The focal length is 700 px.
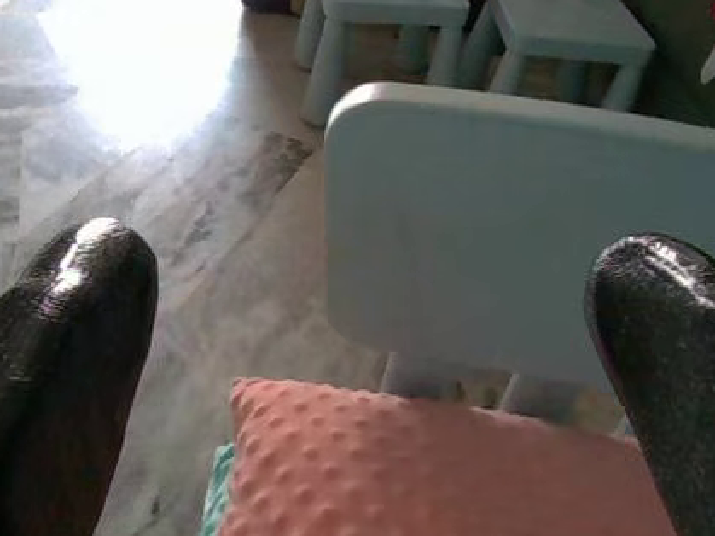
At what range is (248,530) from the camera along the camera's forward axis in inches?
16.05

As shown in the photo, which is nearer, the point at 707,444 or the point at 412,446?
the point at 707,444

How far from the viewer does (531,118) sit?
375 millimetres

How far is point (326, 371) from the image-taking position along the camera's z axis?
1025 mm

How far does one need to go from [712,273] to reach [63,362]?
7.5 cm

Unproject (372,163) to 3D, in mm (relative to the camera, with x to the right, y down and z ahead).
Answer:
(8, -60, 395)

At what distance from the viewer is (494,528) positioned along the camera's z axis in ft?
1.308

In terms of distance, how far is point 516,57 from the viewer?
4.286 feet

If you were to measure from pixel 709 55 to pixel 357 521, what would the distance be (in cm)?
112.1

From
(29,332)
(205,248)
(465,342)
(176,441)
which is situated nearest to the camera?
(29,332)

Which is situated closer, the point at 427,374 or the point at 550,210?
the point at 550,210

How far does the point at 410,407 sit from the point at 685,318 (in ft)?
1.332

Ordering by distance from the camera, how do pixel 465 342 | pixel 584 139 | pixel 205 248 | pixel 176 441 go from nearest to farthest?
pixel 584 139
pixel 465 342
pixel 176 441
pixel 205 248

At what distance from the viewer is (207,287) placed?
3.620 feet

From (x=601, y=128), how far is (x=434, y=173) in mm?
93

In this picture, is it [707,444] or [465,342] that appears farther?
[465,342]

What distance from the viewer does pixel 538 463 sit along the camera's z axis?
0.442 meters

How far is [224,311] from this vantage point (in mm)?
1075

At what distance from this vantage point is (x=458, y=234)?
1.367 ft

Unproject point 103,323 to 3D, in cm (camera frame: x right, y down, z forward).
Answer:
(-3.0, 0.6, 8.0)

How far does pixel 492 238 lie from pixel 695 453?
1.114 ft

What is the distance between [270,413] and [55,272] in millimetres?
397

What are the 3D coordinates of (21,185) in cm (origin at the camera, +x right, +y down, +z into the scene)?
(-60.1, -14.7, 120.7)
